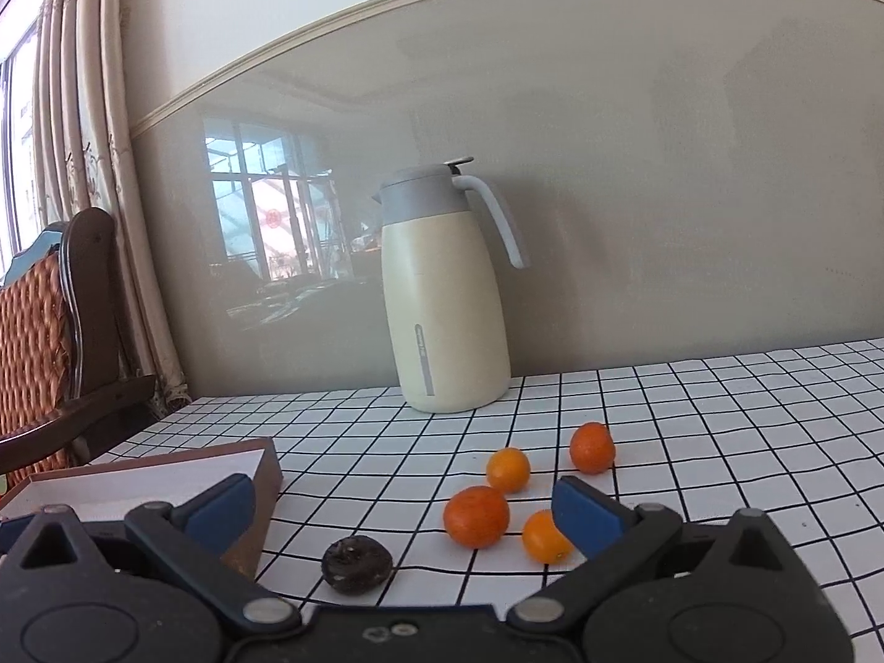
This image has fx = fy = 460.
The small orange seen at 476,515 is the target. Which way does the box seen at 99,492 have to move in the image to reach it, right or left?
Right
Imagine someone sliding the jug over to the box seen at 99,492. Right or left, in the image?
Left
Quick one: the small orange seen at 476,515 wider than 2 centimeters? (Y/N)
Y
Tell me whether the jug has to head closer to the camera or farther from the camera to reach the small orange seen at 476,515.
Closer
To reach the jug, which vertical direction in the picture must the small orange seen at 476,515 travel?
Up
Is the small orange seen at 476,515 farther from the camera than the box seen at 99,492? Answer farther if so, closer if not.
Closer
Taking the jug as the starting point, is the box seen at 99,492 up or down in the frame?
Down
